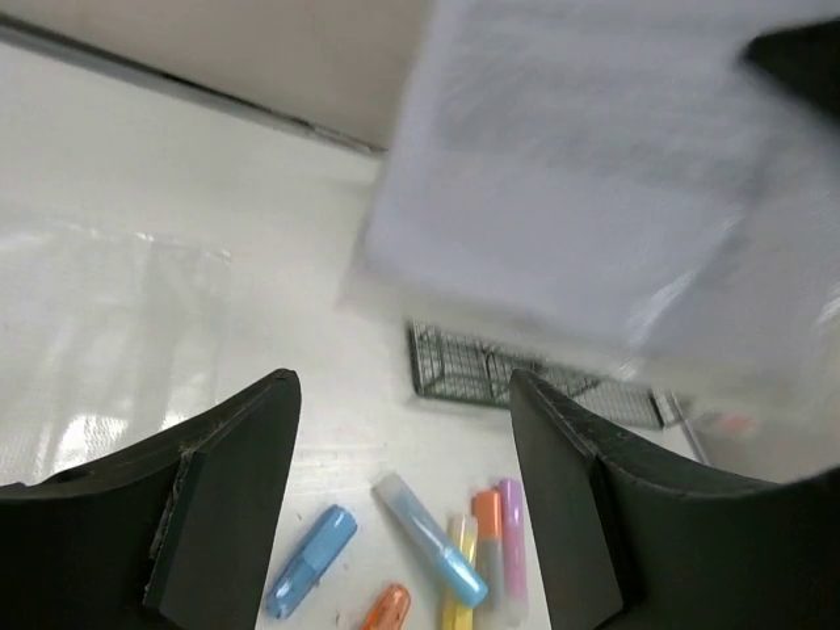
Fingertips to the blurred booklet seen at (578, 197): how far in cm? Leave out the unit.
14.9
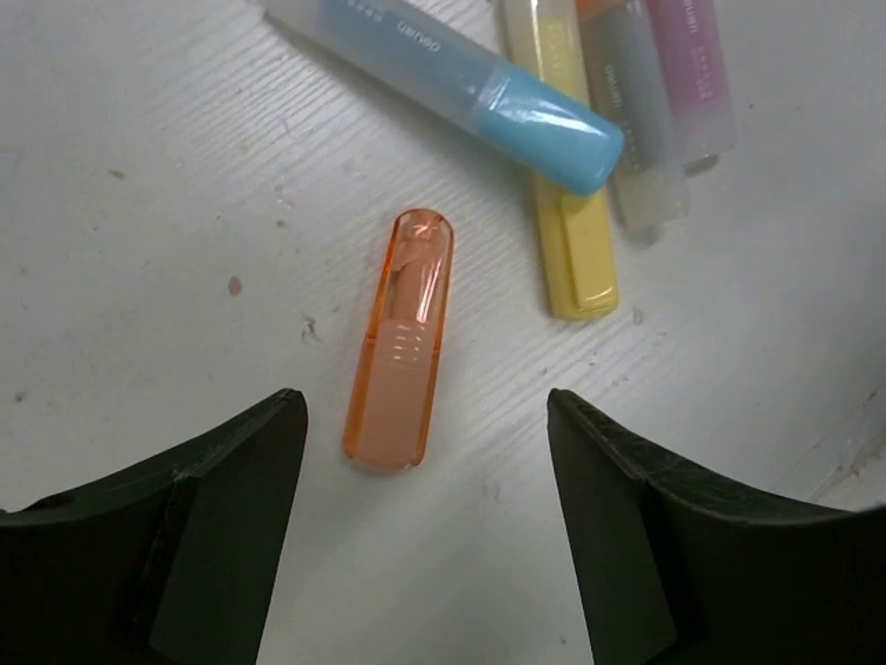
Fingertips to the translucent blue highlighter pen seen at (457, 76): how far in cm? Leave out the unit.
9.5
